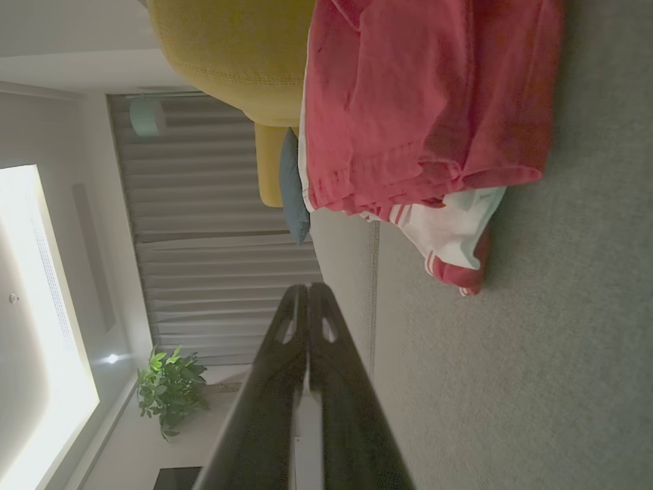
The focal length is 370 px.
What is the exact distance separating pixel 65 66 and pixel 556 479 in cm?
256.3

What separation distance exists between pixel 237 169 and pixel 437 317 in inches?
146.66

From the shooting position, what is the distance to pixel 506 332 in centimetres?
18.9

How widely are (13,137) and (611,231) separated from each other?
3.466 metres

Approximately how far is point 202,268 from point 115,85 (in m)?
1.905

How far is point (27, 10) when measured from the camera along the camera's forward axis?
1559mm

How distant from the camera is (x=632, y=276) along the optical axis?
0.418 ft

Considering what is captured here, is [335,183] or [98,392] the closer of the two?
[335,183]

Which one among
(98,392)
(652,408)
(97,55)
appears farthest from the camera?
(98,392)

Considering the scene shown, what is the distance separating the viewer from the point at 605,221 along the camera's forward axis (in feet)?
0.449

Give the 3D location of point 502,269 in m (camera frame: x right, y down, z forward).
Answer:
(0.088, 0.012, 0.190)

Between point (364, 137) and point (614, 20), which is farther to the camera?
point (364, 137)

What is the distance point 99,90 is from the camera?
3.151 meters

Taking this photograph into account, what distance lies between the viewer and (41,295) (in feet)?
8.723

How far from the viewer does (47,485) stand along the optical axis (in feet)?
8.216

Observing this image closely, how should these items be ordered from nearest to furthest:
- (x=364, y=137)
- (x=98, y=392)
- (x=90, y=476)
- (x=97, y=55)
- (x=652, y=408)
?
(x=652, y=408)
(x=364, y=137)
(x=97, y=55)
(x=90, y=476)
(x=98, y=392)

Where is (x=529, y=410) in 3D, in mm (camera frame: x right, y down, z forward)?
(95, 78, 174)

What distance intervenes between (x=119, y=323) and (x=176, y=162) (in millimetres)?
1926

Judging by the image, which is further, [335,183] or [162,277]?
[162,277]

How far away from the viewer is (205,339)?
421.5 cm

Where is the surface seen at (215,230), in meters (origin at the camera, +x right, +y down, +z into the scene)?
(-1.181, -0.156, 3.901)

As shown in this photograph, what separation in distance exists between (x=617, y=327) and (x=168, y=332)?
4.554 m

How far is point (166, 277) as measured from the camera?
156.62 inches
